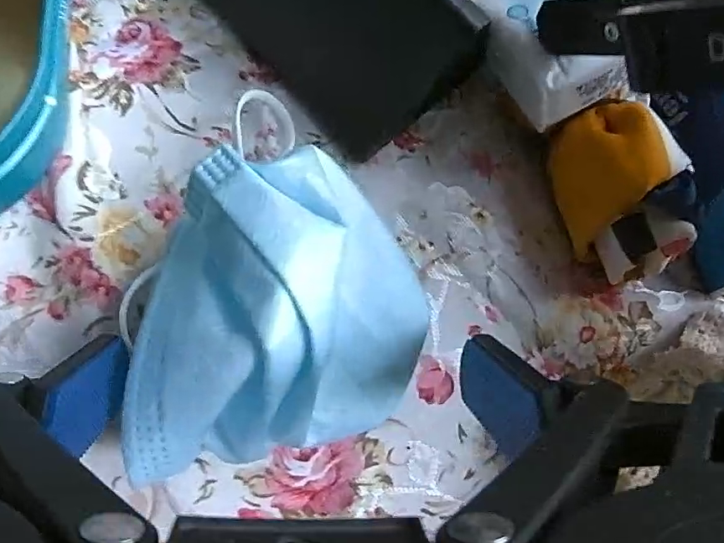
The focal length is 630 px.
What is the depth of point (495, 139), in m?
0.23
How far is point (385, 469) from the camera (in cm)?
17.5
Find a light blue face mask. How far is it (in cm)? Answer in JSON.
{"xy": [286, 312], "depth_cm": 13.0}
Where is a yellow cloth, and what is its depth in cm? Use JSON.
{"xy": [612, 150], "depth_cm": 19.6}
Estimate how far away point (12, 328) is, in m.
0.17
